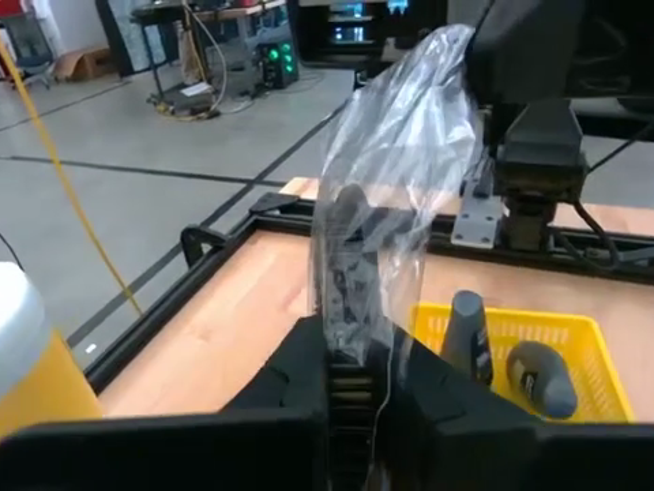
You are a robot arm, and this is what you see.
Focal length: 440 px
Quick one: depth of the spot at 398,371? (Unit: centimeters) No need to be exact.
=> 8cm
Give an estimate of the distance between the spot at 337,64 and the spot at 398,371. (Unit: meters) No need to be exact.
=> 0.14m
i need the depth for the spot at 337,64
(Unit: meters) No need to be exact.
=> 0.18m
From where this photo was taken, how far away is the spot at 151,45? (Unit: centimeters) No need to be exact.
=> 459cm
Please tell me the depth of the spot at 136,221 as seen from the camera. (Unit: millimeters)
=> 2508mm
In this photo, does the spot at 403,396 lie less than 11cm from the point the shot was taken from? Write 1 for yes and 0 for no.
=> 1
